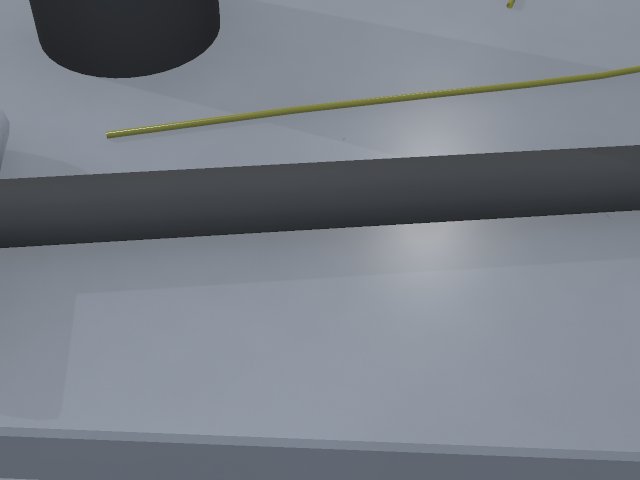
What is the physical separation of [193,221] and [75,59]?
13.1 centimetres

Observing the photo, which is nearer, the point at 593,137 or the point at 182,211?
the point at 182,211

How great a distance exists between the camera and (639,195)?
32.7 cm

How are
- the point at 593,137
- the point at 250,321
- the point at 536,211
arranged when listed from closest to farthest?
the point at 250,321 < the point at 536,211 < the point at 593,137

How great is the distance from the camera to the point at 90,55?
39.4cm

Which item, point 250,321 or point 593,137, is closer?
point 250,321

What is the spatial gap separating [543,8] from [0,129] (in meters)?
0.27

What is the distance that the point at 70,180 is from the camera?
0.31m

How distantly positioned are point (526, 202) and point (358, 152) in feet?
0.25

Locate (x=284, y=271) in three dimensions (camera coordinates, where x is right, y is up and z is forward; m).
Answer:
(-0.013, -0.011, 0.318)

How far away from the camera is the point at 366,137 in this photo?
14.70 inches

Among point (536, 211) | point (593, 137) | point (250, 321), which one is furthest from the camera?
point (593, 137)

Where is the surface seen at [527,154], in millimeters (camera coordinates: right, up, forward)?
(77, 32, 327)

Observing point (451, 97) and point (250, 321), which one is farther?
point (451, 97)

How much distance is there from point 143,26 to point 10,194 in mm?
114

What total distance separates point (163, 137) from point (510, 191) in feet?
0.48

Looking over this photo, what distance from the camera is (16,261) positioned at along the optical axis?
0.32 metres

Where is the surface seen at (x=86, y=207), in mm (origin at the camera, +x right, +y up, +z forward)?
(-82, 11, 309)

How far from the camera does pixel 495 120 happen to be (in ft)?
1.26

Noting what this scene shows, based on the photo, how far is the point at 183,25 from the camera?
0.40 meters

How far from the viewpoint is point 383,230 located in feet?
1.09

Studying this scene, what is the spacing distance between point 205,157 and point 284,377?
116 mm

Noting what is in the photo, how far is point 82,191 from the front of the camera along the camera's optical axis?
0.31 meters
